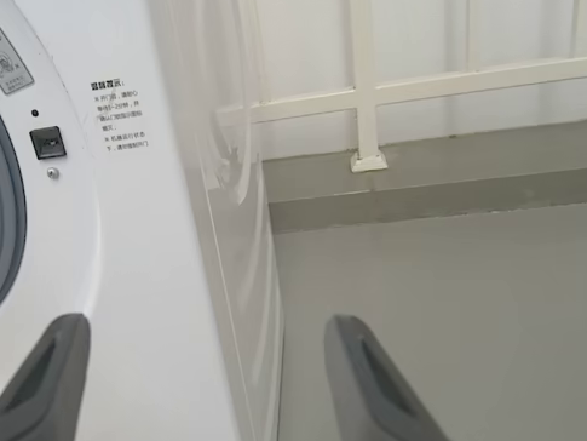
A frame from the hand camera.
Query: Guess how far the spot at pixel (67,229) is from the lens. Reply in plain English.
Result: The distance between the lens and the spot at pixel (67,229) is 40.5 centimetres.
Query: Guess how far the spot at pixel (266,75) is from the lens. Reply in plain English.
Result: The distance between the lens and the spot at pixel (266,75) is 107.7 centimetres.
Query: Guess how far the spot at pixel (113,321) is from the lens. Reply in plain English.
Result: The distance between the lens and the spot at pixel (113,321) is 41.8 centimetres.
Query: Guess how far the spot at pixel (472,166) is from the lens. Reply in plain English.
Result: The distance between the lens and the spot at pixel (472,166) is 112.4 centimetres.
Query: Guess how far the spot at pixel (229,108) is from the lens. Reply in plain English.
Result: The distance between the lens and the spot at pixel (229,108) is 54.8 centimetres.
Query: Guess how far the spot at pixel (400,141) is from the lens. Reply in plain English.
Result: The distance between the lens and the spot at pixel (400,141) is 122.6 centimetres.
